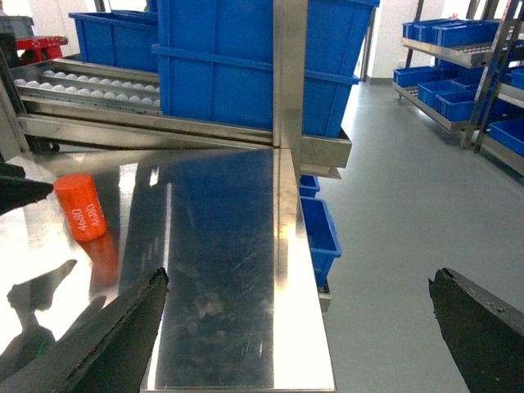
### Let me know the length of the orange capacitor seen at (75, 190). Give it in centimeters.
close to 9.1 centimeters

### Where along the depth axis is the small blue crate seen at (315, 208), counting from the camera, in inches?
Estimated at 51.9 inches.

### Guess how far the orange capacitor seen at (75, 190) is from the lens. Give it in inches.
Around 16.3 inches.

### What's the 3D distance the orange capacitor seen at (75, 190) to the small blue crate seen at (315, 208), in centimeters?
Just about 100.5 centimeters.

